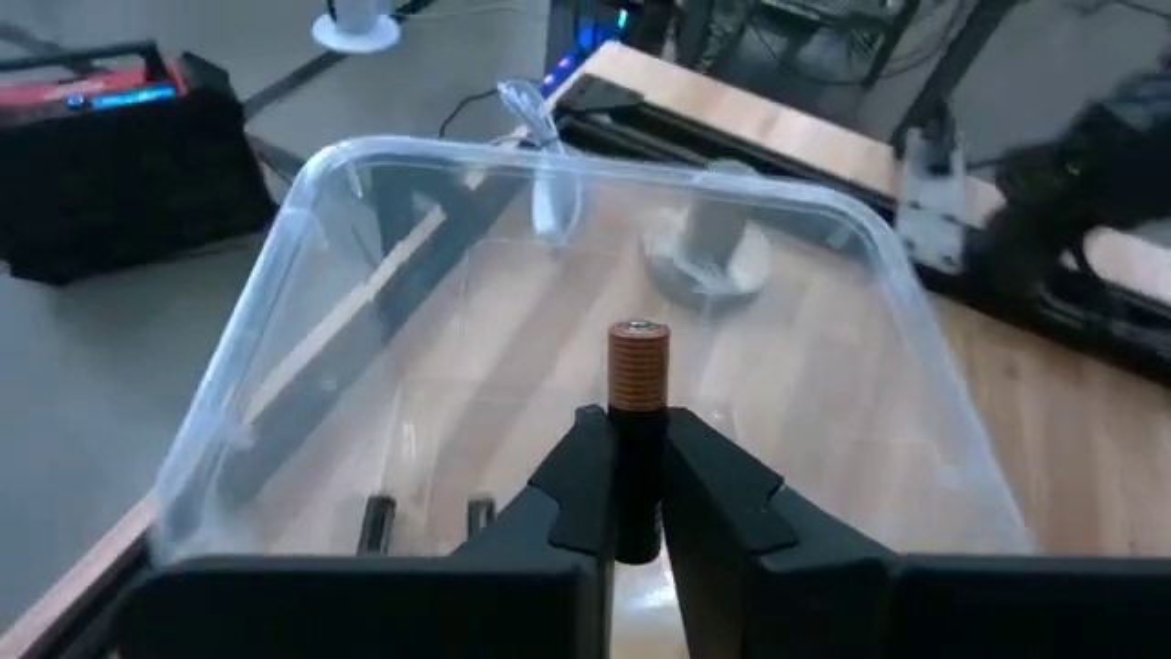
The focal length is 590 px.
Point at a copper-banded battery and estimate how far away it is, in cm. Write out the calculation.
Pixel: (641, 337)
Edge pixels: (638, 321), (638, 410)
Apparent size = 410 - 321 = 89 px
Physical size ≈ 1.5 cm
Depth = focal length × physical size / apparent size = 590 × 1.5 / 89 = 9.9 cm
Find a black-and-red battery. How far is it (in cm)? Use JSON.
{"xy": [132, 180], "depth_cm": 128.0}
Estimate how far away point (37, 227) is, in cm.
124.5
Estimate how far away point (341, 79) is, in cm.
207.0
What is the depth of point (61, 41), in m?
1.966
